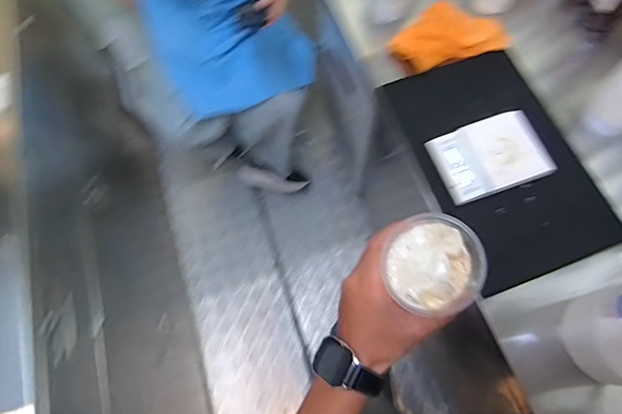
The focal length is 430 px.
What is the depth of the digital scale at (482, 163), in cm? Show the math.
Endpoints: (439, 173), (540, 139)
True size ≈ 19.5 cm
Size in the image = √((540 − 439)² + (173 − 139)²) = 107 px
Distance = focal length × true size / size in the image = 430 × 19.5 / 107 = 78.4 cm
